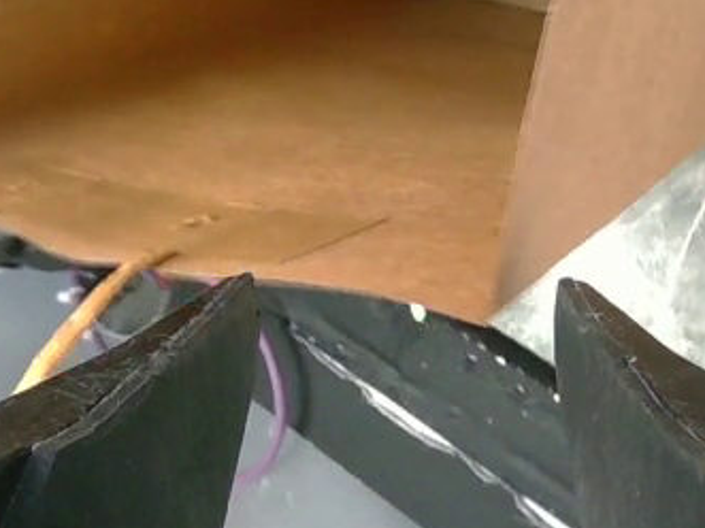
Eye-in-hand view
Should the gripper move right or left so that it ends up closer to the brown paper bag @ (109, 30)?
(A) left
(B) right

(A) left

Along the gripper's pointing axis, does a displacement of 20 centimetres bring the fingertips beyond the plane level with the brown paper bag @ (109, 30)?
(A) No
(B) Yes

(B) Yes

